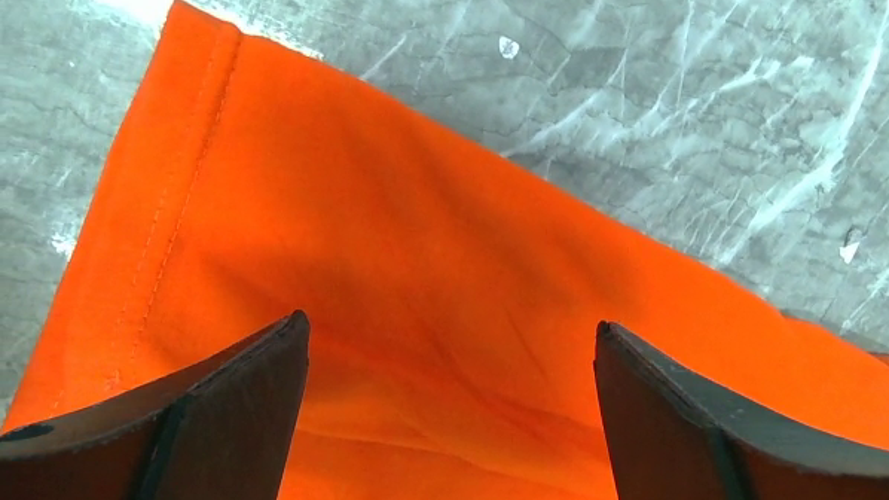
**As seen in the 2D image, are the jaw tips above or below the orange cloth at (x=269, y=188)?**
below

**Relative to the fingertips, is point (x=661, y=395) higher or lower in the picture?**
lower

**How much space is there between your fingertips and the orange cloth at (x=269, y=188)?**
about 2.8 inches

